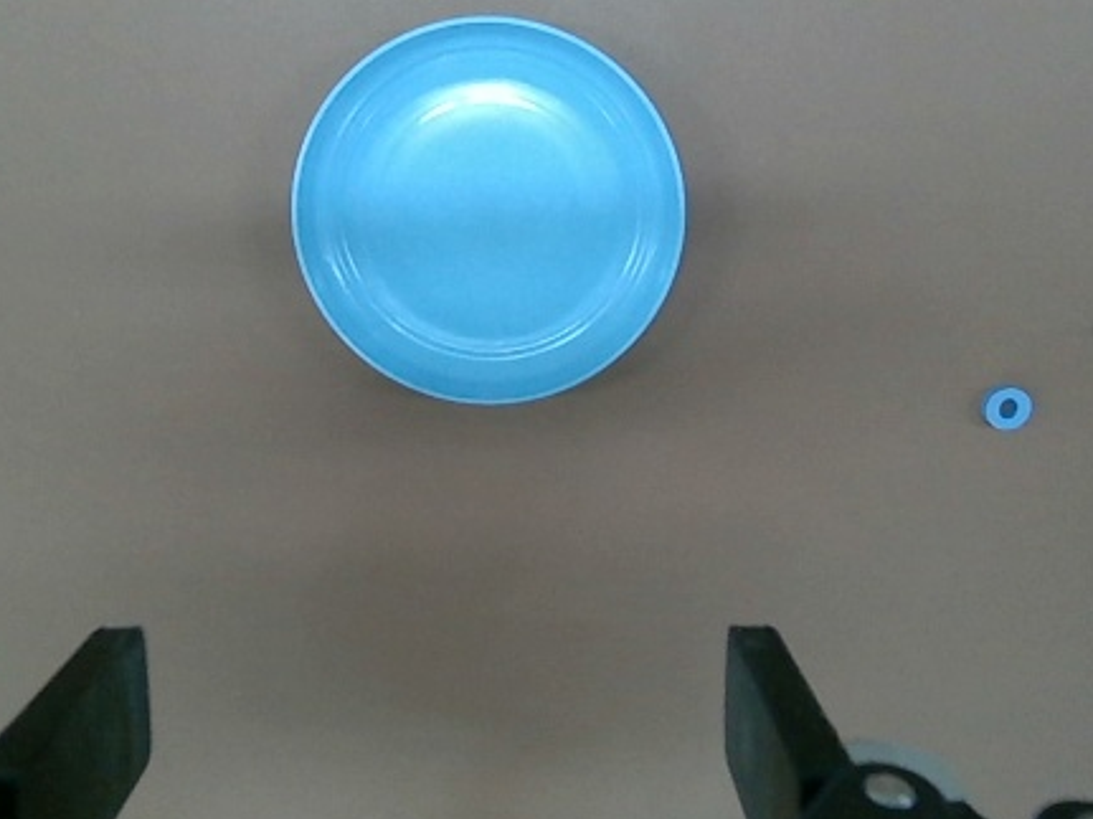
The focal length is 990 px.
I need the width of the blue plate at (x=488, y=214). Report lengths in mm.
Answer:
198 mm
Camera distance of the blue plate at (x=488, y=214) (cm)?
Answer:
51.5 cm
